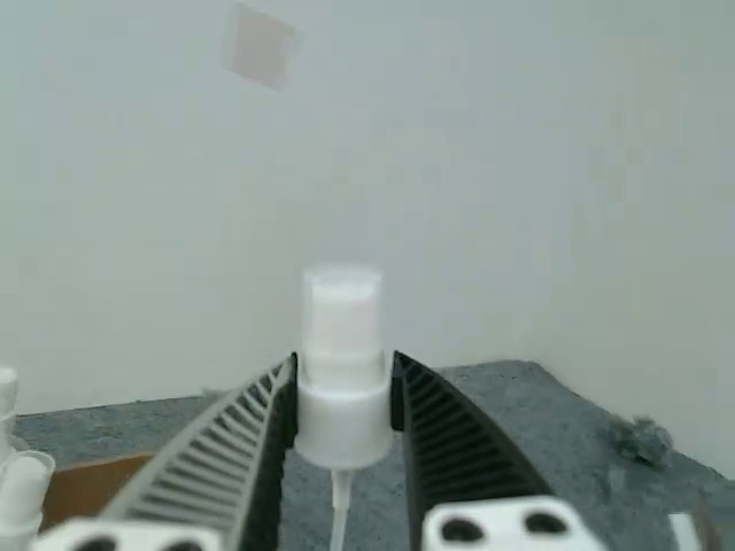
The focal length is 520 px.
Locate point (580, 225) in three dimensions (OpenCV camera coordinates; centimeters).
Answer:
(31.4, -8.2, 75.7)

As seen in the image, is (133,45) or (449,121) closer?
(133,45)

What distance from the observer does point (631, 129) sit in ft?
2.313

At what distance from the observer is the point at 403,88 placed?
22.63 inches

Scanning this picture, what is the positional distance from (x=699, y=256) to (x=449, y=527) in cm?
74.1

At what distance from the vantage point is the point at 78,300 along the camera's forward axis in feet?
1.680

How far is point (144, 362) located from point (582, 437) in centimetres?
50.1

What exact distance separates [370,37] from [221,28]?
150mm

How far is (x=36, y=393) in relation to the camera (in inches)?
20.56

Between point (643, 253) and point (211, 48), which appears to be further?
point (643, 253)

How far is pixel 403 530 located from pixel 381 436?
0.992 feet

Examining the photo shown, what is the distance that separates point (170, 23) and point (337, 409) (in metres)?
0.454

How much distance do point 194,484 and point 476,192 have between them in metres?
0.638

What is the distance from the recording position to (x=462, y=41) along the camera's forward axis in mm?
568

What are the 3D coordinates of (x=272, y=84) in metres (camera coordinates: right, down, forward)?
(-0.092, -0.196, 0.515)

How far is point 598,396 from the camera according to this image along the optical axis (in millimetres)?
762

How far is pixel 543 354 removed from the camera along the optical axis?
837 mm

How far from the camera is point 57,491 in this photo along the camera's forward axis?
14.26 inches

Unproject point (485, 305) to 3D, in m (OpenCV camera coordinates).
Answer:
(0.177, 0.036, 0.762)

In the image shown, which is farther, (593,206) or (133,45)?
(593,206)

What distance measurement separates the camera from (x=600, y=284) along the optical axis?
76.8cm
